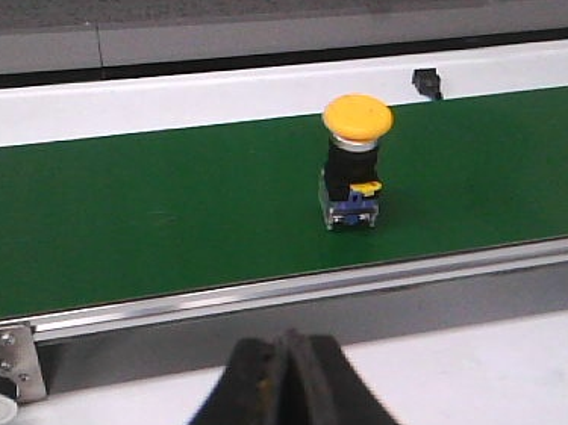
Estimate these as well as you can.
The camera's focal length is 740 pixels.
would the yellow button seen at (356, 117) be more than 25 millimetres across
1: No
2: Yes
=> 2: Yes
